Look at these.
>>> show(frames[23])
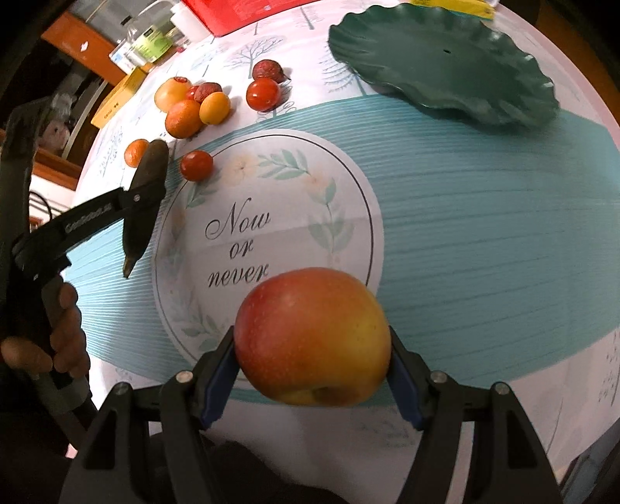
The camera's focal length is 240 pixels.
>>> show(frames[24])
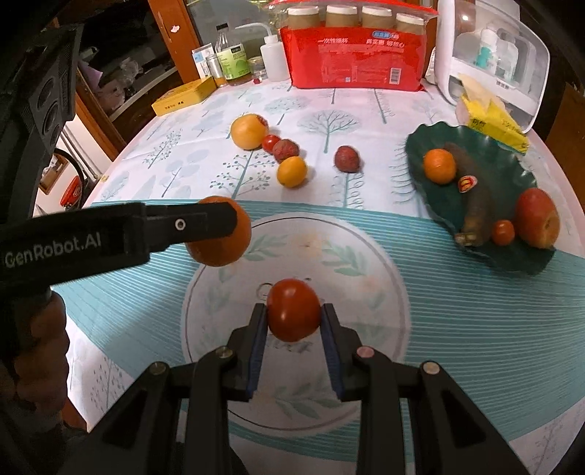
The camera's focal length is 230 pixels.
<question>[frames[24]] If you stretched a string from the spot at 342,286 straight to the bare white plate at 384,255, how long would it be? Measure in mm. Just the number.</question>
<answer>48</answer>
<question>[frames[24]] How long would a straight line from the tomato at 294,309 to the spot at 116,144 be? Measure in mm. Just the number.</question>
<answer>1398</answer>
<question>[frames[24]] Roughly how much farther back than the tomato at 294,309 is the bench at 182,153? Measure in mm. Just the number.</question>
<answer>219</answer>
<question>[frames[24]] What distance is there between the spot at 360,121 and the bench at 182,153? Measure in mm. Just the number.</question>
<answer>302</answer>
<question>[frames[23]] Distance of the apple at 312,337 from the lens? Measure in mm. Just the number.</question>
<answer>79</answer>
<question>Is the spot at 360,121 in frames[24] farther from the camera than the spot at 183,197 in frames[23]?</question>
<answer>yes</answer>
